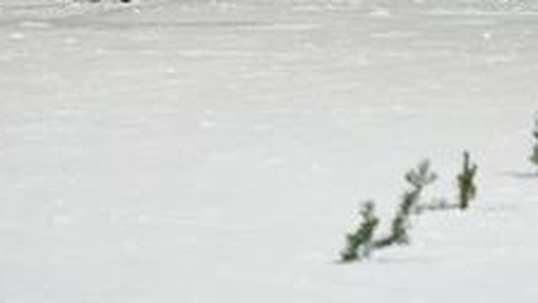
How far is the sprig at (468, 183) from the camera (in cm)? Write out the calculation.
Endpoints: (466, 151), (465, 209)
Physical size ≈ 13.2 cm
Apparent size = √((466 - 465)² + (209 - 151)²) = 58 px
Focal length ≈ 9980 px
Distance = focal length × physical size / apparent size = 9980 × 13.2 / 58 = 2271.3 cm
